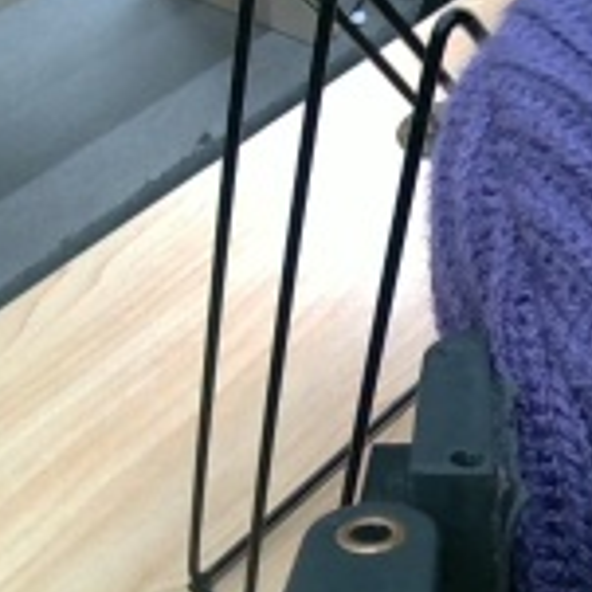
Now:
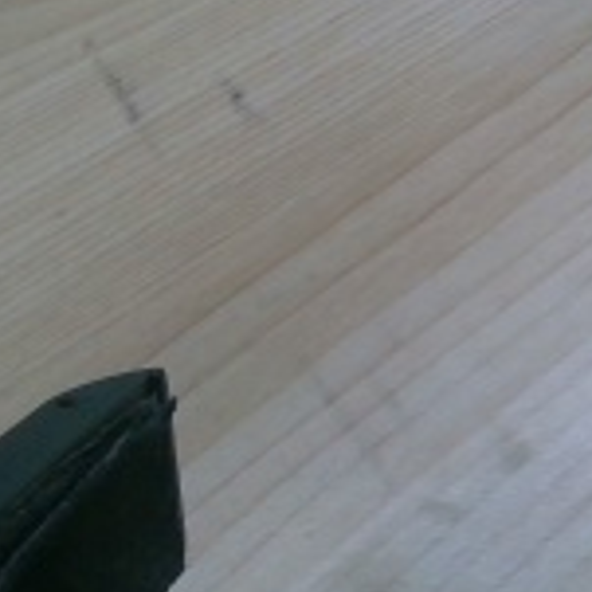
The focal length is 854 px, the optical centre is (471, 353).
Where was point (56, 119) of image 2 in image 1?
out of view
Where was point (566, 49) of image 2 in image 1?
out of view
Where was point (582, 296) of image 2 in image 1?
out of view
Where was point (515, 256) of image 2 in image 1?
out of view
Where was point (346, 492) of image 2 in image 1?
out of view
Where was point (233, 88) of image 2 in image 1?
out of view
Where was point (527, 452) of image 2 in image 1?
out of view
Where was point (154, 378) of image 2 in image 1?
on the gripper
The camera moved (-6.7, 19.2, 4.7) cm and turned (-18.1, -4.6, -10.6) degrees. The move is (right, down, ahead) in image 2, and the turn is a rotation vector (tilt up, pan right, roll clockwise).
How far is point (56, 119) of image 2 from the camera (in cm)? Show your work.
Match in image 1: out of view, so can't triangulate
Depth: about 19.0 cm
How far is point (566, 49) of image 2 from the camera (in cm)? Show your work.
Match in image 1: out of view, so can't triangulate
Depth: about 18.5 cm
